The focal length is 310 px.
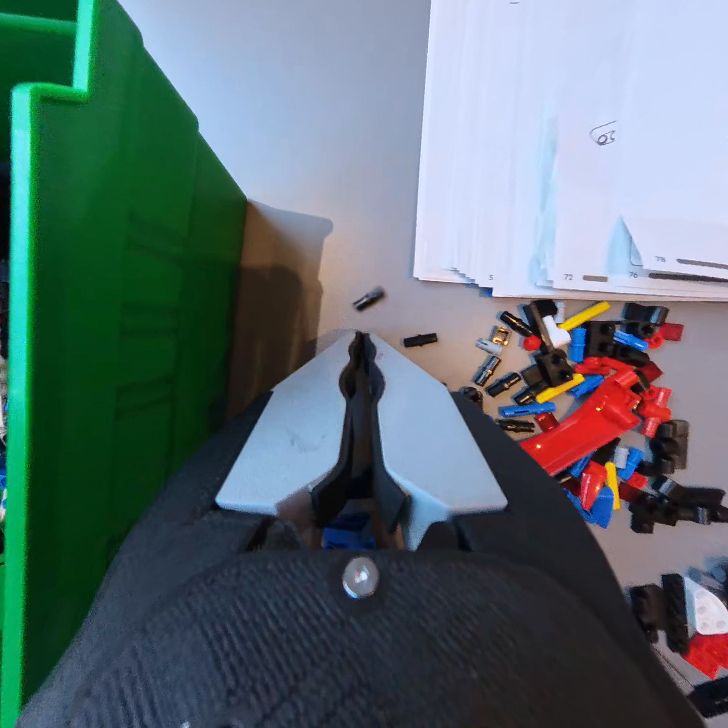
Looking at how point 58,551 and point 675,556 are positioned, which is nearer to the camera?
point 58,551

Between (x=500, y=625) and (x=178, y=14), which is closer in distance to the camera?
(x=500, y=625)

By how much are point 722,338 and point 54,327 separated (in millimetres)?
244

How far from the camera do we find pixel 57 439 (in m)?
0.065

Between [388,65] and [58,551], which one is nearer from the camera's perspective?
[58,551]

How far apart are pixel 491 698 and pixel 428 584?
1.4cm

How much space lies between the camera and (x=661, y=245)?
0.390ft

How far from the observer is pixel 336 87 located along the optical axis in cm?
14.4

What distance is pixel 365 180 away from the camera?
147 mm

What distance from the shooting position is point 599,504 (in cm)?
15.0

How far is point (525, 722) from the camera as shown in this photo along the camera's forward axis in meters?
0.037

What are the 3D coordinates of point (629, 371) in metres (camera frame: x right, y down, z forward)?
(0.113, 0.003, 0.131)

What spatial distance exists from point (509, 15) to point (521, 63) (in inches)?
0.81

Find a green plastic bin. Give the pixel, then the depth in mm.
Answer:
(118, 315), 78 mm

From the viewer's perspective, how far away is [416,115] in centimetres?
14.3

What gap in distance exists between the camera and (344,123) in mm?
146

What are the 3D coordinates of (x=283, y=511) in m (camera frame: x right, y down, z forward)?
(-0.017, 0.031, 0.064)
